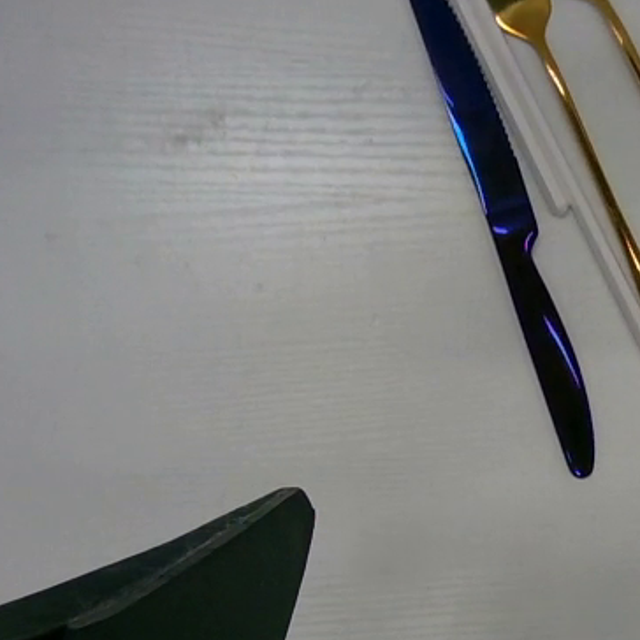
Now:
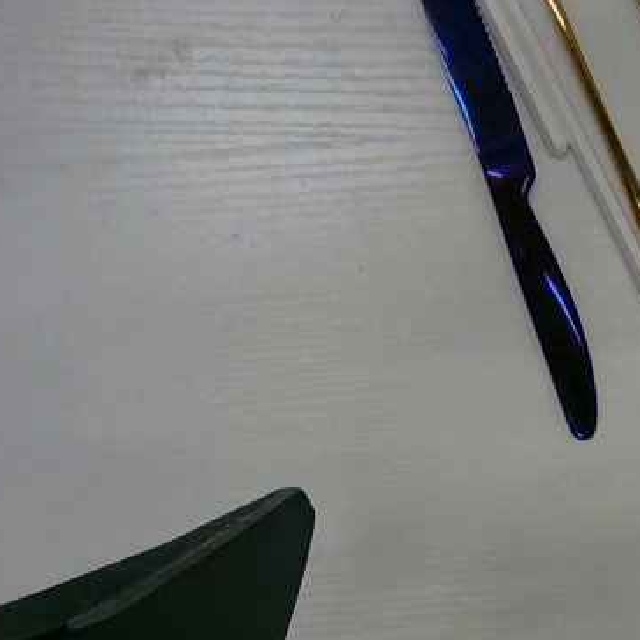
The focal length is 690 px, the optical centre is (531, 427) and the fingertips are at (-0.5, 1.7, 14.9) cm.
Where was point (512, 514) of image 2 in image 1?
[514, 548]
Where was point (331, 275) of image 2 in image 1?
[347, 322]
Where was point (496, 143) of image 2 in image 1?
[502, 203]
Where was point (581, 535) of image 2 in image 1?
[579, 569]
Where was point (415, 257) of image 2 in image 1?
[426, 306]
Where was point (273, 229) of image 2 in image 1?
[295, 280]
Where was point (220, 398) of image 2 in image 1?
[240, 435]
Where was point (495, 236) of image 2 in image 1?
[500, 287]
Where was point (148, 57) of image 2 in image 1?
[186, 125]
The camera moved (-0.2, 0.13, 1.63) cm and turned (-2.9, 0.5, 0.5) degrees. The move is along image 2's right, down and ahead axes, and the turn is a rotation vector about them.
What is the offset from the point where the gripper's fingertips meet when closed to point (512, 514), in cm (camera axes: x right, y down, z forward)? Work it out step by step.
Match in image 1: (514, 548)
Lens distortion: small
Corrected for the turn = (514, 548) rotated by (2.9, -0.5, -0.5) degrees = (509, 512)
Parallax in x = 509 - 512 = -3 px, too small to triangulate
Depth by eye ~ 27.5 cm
Right of the camera = (x - centre x) * depth / focal length = (512 - 531) * 27.5 / 690 = -0.8 cm
Down from the camera = (y - centre y) * depth / focal length = (514 - 427) * 27.5 / 690 = 3.5 cm
Offset = (right, down, depth) - fingertips = (-0.8, 3.5, 27.5) - (-0.5, 1.7, 14.9) = (-0.3, 1.8, 12.6) cm
If I closed now, would that point be between the fingertips? no
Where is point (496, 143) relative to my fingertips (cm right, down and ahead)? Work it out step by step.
Match in image 1: (502, 203)
Lens distortion: small
Corrected for the turn = (502, 203) rotated by (2.9, -0.5, -0.5) degrees = (493, 164)
Parallax in y = 164 - 143 = 21 px
Pixels from centre = 164 - 427 = -263 px
Depth = (focal length * move down - pixels from centre * move ahead) / parallax = (690 * 0.13 - (-263) * 1.63) / 21 = (89.7 - (-428.69)) / 21 = 518.39 / 21 = 24.7 cm
Right of the camera = (x - centre x) * depth / focal length = (496 - 531) * 24.7 / 690 = -1.3 cm
Down from the camera = (y - centre y) * depth / focal length = (143 - 427) * 24.7 / 690 = -10.2 cm
Offset = (right, down, depth) - fingertips = (-1.3, -10.2, 24.7) - (-0.5, 1.7, 14.9) = (-0.8, -11.9, 9.8) cm
If I closed now, would that point be between the fingertips? no
